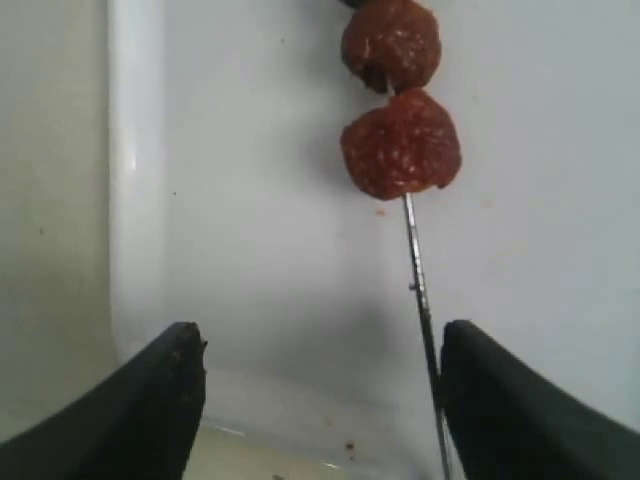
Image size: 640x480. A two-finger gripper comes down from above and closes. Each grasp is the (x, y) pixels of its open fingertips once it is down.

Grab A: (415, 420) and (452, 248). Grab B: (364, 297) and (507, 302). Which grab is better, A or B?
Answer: B

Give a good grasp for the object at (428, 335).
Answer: [[386, 315], [483, 315]]

